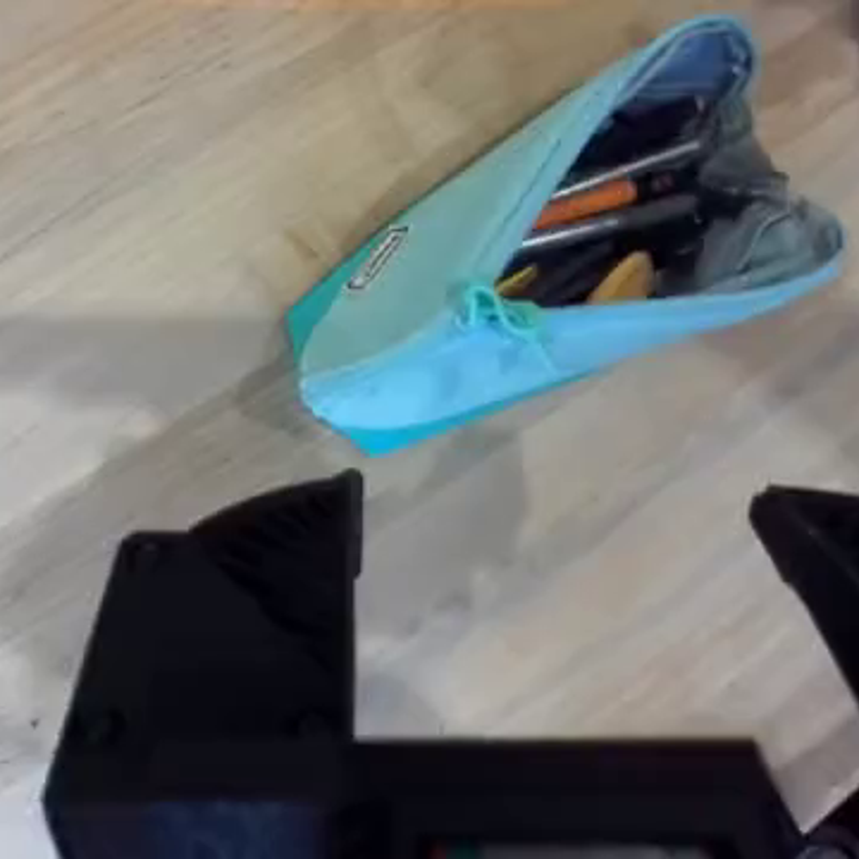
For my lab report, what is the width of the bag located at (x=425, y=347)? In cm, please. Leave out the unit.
9.3
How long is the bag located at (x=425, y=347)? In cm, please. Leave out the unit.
22.8
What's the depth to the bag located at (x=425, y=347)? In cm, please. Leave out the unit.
31.0
